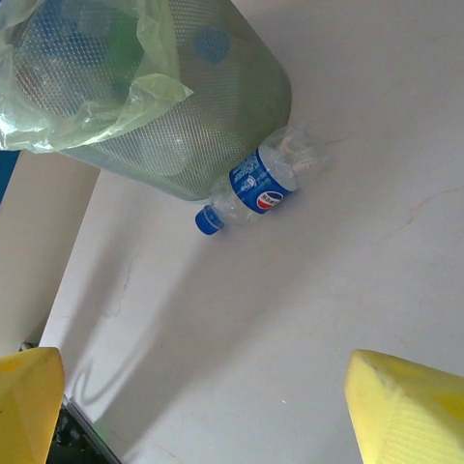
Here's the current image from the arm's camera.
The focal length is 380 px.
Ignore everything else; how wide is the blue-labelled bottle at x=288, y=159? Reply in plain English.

Side to side, the width of the blue-labelled bottle at x=288, y=159 is about 5.4 centimeters.

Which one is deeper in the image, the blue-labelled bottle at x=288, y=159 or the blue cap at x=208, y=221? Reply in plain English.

Between the blue cap at x=208, y=221 and the blue-labelled bottle at x=288, y=159, the more distant from the lens is the blue cap.

